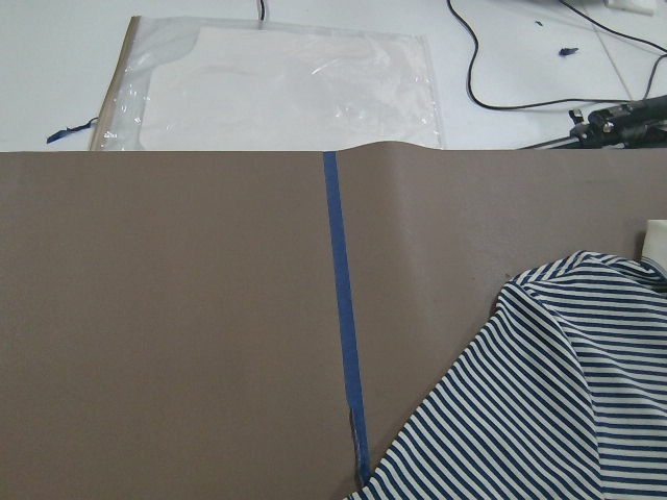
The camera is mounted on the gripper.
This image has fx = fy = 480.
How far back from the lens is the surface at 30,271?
32.1 cm, roughly.

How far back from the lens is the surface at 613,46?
66.0 cm, roughly.

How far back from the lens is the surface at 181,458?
27.6 cm, roughly.

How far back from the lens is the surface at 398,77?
58.9 cm, roughly.

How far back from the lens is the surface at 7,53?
55.0 cm, roughly.

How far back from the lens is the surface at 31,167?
36.0 cm, roughly.

